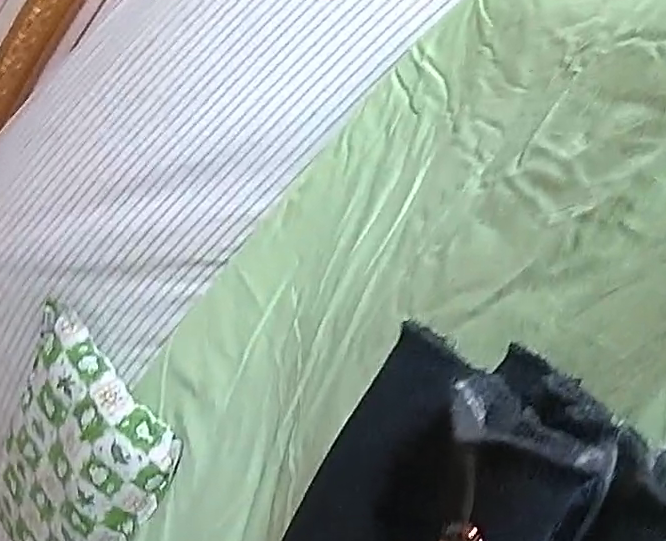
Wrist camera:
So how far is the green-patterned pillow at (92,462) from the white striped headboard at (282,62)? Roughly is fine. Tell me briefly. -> Somewhere around 427 mm.
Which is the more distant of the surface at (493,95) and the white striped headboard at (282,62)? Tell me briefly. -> Probably the white striped headboard at (282,62).
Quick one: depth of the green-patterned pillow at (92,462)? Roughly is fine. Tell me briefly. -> It's roughly 582 mm from the lens.
